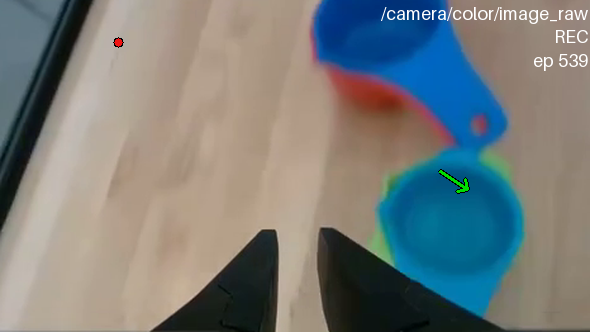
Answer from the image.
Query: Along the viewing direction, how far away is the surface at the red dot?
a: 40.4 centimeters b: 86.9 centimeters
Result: a: 40.4 centimeters
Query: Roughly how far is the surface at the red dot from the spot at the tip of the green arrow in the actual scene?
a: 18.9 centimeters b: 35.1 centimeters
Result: b: 35.1 centimeters
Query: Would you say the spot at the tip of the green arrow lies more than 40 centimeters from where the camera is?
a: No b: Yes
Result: a: No
